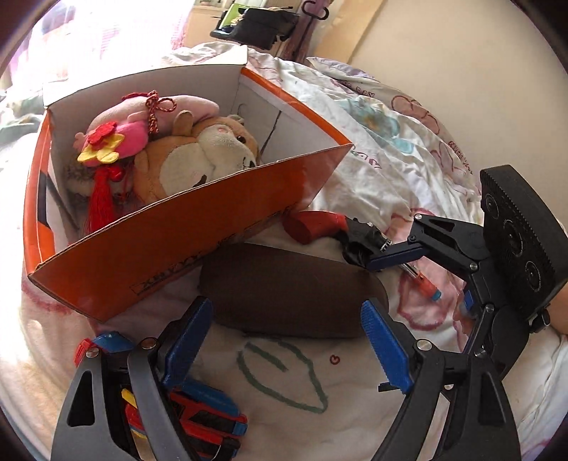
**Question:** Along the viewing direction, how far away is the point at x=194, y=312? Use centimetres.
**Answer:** 9.0

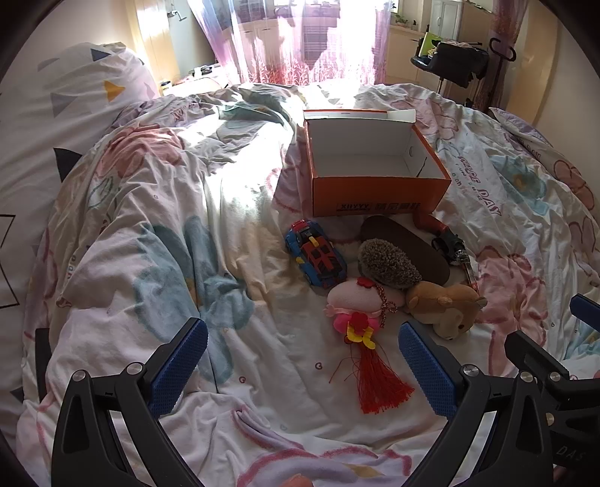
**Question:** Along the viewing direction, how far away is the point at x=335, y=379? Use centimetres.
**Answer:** 24.8

